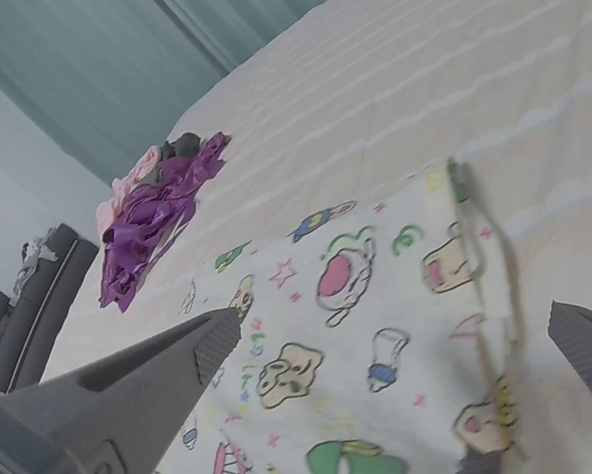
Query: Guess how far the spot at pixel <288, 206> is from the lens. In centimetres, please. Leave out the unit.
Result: 36.3
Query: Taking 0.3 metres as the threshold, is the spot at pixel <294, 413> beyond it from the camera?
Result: no
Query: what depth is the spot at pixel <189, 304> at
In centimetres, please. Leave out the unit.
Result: 33.8
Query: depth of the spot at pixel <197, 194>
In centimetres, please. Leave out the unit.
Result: 62.8
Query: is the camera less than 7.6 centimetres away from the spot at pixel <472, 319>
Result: no
